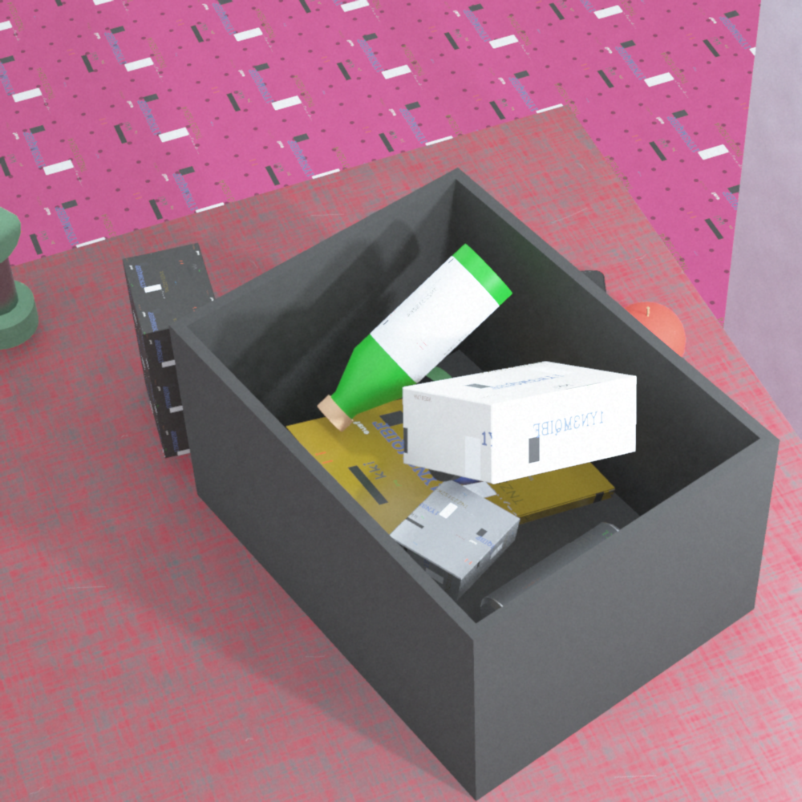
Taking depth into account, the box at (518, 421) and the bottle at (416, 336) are 0.6 feet apart.
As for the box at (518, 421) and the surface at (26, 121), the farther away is the surface at (26, 121).
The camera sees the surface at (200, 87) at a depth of 10.8 feet.
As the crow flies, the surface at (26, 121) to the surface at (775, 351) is 4.3 feet.
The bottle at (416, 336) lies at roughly 5.7 feet from the camera.
